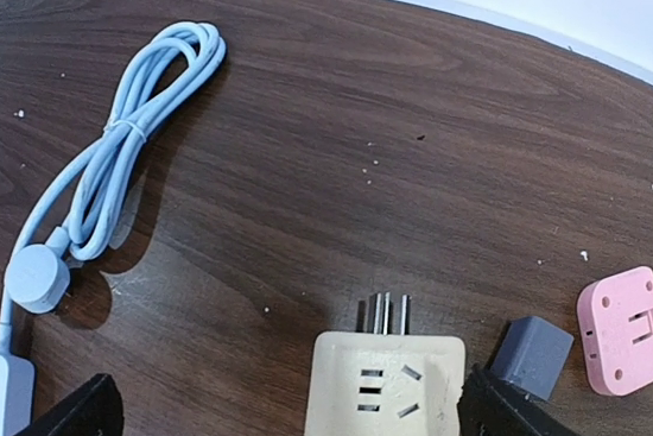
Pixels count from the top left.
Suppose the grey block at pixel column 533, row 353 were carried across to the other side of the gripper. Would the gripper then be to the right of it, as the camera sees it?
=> Yes.
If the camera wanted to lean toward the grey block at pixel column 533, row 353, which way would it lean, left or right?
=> Right.
